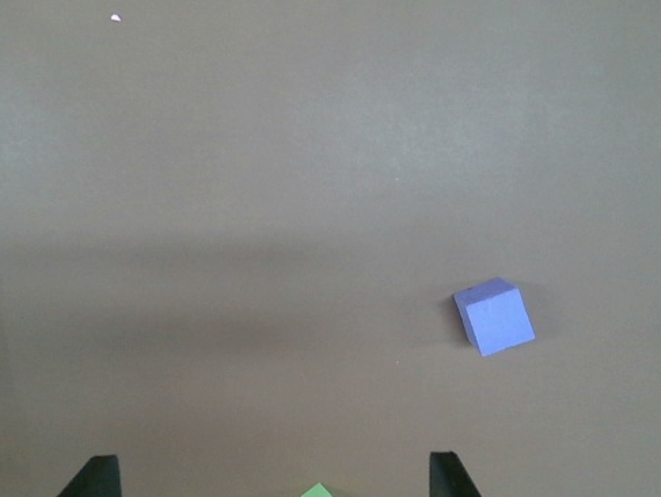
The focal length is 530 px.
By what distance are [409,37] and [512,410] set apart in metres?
0.445

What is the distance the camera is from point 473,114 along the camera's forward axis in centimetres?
58.5

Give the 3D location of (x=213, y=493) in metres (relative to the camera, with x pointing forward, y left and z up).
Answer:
(0.646, 0.148, -0.310)

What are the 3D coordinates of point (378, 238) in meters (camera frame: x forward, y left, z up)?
(0.603, -0.054, 0.011)

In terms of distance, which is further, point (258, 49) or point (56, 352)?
point (56, 352)

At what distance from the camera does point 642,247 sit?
0.600m

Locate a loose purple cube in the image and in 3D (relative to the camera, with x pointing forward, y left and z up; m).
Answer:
(494, 315), at (0.552, -0.171, -0.071)

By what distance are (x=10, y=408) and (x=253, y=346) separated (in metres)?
0.322

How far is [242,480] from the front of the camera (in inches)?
25.33

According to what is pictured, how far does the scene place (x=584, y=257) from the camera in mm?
603

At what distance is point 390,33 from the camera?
0.575 m

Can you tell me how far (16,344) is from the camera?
62.5cm

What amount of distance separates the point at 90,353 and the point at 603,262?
0.613m

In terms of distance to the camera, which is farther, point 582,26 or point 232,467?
point 232,467

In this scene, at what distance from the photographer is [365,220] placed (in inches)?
23.66

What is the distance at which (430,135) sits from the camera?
0.588 m

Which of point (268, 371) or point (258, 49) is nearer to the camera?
point (258, 49)

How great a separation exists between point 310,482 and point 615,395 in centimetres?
38.1
